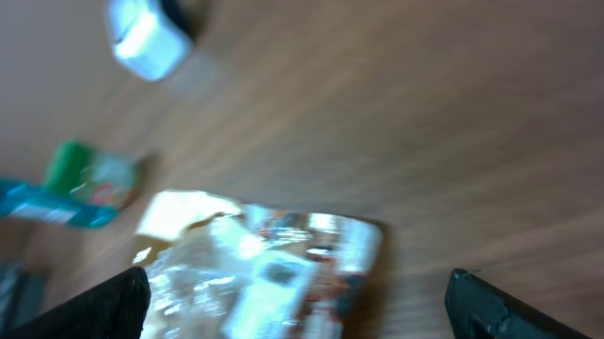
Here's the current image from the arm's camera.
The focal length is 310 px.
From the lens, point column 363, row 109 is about 7.2 in away.
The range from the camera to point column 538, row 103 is 4.9 in.
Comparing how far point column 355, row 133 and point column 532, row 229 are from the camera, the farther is point column 355, row 133.
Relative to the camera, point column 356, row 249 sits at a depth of 5.6 in.
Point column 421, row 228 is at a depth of 5.5 in.
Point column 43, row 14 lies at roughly 19.9 in from the camera.
